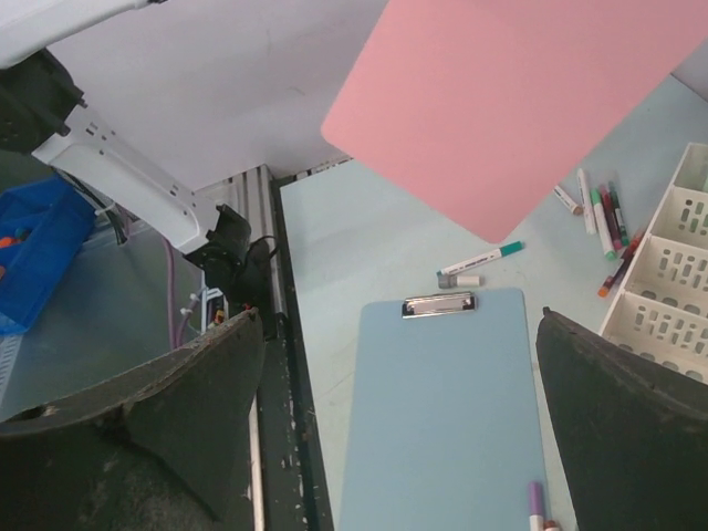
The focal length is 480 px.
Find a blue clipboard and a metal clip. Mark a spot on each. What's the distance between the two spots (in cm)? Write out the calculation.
Blue clipboard: pixel (444, 459), depth ~ 51.6 cm
Metal clip: pixel (450, 303), depth ~ 62.8 cm
Offset across the image ~ 16.1 cm
Depth offset = 62.8 - 51.6 = 11.2 cm
Distance = sqrt(offset across the image**2 + depth offset**2) = sqrt(16.1**2 + 11.2**2) = 19.6 cm
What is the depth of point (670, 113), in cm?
74.9
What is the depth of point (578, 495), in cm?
11.4
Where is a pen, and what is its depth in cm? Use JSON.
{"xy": [474, 262], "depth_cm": 66.3}
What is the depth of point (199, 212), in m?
0.60
